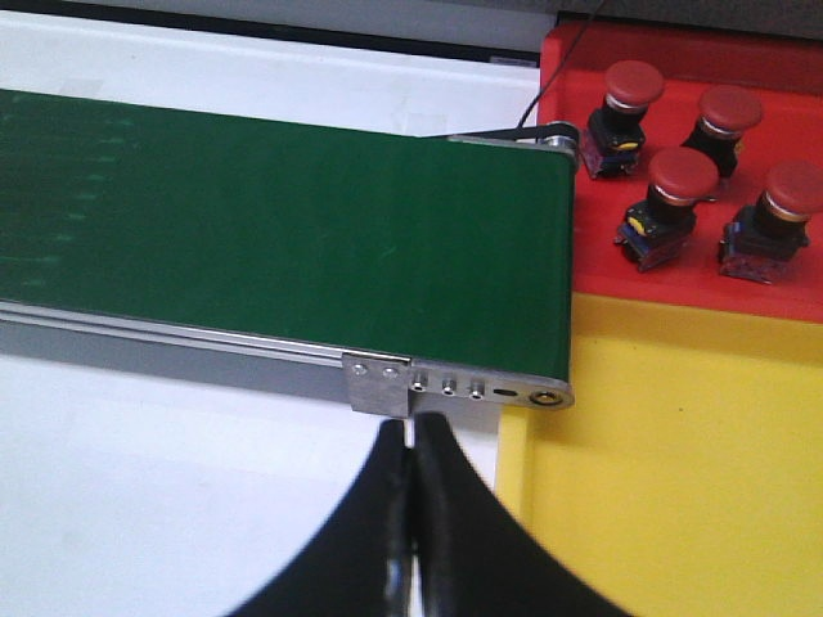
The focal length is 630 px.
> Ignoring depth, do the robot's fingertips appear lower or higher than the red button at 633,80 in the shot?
lower
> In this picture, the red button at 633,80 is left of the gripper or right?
right
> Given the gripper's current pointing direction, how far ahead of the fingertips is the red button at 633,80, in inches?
12.8
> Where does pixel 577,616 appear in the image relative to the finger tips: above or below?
below
